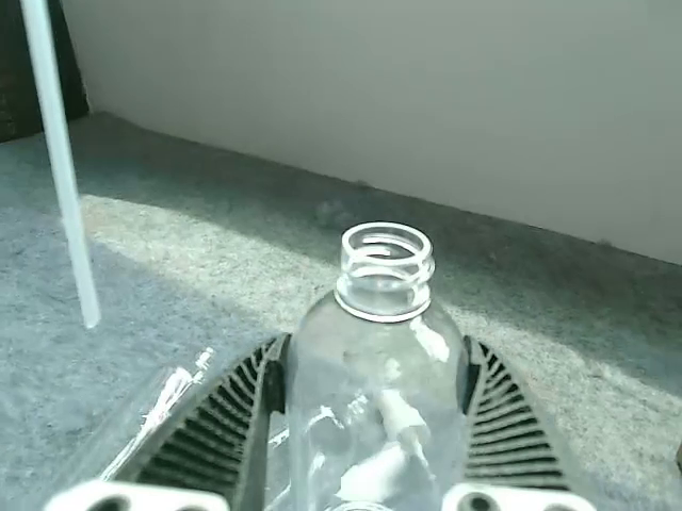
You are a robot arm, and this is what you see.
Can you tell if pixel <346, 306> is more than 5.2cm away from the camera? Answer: yes
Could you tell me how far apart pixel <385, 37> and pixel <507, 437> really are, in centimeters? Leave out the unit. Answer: 43
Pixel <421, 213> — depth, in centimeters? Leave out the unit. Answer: 48
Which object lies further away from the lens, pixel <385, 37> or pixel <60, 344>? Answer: pixel <385, 37>
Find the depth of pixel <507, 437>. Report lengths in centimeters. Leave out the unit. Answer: 9
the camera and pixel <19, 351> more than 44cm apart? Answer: no
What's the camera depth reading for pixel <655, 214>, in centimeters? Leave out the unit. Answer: 41
